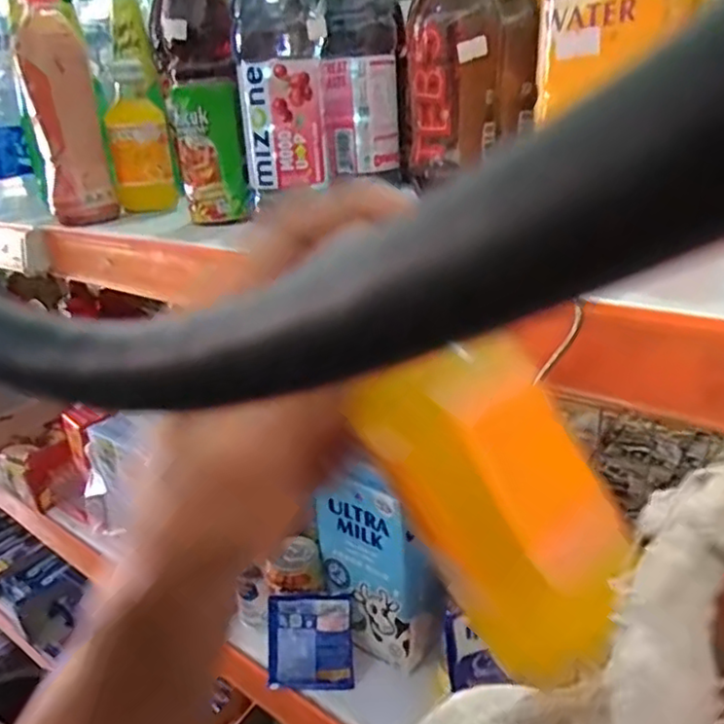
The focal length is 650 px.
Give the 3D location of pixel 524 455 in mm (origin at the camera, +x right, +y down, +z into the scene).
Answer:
(40, 23, 163)

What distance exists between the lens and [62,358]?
3.109ft

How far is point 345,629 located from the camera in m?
0.569

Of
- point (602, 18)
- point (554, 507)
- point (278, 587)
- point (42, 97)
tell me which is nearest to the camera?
point (554, 507)

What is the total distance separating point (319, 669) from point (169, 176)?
17.69 inches

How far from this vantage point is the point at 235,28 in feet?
1.458

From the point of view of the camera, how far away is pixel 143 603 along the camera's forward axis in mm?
195

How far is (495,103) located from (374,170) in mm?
102

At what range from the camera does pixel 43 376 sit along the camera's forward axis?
3.029 feet

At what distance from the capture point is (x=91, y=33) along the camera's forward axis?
0.839 m

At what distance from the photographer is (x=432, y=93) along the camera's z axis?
0.483 m

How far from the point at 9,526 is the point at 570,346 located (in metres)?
1.358

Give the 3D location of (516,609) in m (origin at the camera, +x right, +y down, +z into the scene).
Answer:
(0.040, 0.064, 0.170)

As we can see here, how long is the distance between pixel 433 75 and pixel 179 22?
18.3 centimetres

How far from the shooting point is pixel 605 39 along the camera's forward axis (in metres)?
0.320

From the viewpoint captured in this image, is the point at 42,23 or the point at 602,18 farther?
the point at 42,23

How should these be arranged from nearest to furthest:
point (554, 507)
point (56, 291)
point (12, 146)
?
point (554, 507) → point (12, 146) → point (56, 291)

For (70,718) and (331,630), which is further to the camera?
(331,630)

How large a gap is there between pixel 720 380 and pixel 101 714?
283mm

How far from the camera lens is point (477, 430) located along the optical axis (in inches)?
6.41

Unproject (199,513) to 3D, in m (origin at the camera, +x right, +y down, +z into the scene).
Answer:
(-0.045, 0.042, 0.178)

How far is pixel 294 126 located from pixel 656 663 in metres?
0.406

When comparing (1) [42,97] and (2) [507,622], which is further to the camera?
(1) [42,97]
